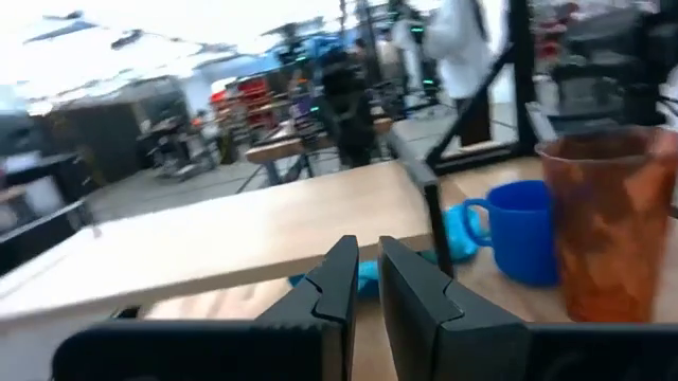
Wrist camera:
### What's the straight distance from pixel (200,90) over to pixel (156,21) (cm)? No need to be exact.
Around 97 cm.

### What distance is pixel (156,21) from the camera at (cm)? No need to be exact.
About 437 cm from the camera.

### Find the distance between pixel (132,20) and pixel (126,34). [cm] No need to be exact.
Roughly 20 cm in a straight line.

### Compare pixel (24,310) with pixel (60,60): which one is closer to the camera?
Pixel (24,310), I think.

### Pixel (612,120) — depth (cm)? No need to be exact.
It's 76 cm away.

